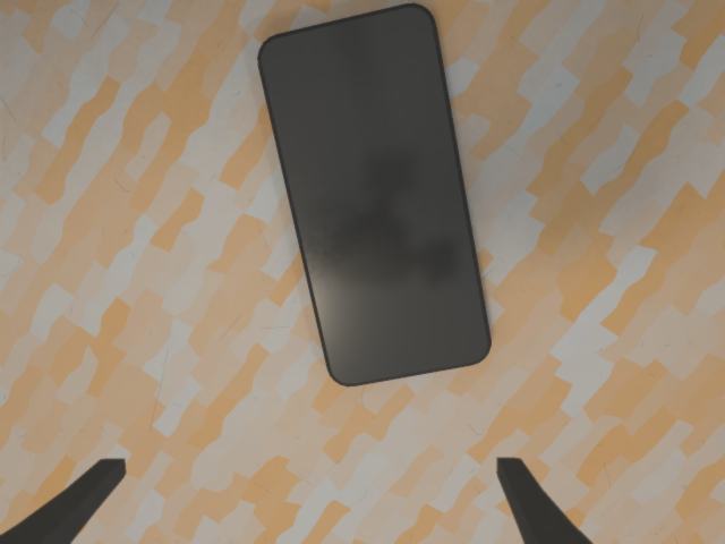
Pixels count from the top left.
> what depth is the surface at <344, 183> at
21.8 centimetres
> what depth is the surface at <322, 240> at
22.2 centimetres
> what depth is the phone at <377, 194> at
21.8 centimetres
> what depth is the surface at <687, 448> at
23.9 centimetres
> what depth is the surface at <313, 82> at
21.1 centimetres
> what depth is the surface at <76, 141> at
22.8 centimetres
